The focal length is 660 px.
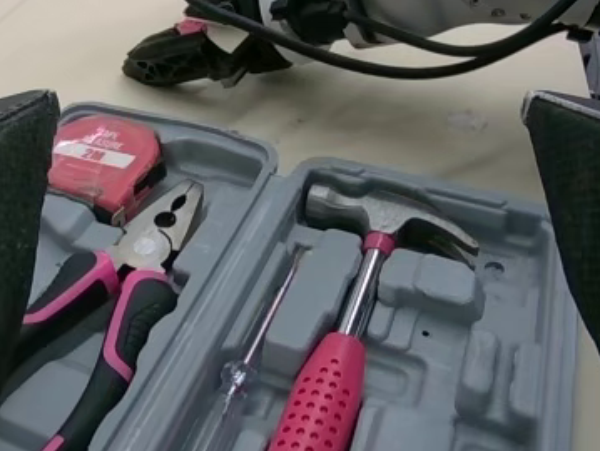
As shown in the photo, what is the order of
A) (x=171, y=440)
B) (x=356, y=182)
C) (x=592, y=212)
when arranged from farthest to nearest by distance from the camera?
1. (x=356, y=182)
2. (x=171, y=440)
3. (x=592, y=212)

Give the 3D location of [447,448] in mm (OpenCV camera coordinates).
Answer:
(44, 66, 204)

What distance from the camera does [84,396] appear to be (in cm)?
21.4

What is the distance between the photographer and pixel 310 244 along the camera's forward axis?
0.271m

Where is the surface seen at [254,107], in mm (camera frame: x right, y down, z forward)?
(-26, -67, 366)

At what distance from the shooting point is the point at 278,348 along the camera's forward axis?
0.755ft

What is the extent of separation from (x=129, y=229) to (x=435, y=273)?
123mm

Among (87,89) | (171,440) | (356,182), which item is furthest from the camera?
(87,89)

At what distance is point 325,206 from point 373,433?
10.3 cm

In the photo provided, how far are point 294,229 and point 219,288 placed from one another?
0.159 feet

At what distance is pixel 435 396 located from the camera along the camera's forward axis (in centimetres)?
22.7

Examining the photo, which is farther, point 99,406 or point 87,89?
point 87,89

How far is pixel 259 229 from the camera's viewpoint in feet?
0.870

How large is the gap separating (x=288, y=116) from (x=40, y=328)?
183mm

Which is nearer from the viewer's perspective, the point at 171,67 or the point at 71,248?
the point at 71,248

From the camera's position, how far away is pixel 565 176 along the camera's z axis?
0.090 m

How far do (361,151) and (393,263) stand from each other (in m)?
0.097

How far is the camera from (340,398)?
0.215 meters

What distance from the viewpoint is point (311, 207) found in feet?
0.924

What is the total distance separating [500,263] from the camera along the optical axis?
276 millimetres

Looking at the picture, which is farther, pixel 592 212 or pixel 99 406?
pixel 99 406

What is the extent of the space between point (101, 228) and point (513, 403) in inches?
6.75

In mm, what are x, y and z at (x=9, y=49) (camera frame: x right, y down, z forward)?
(-201, -121, 427)
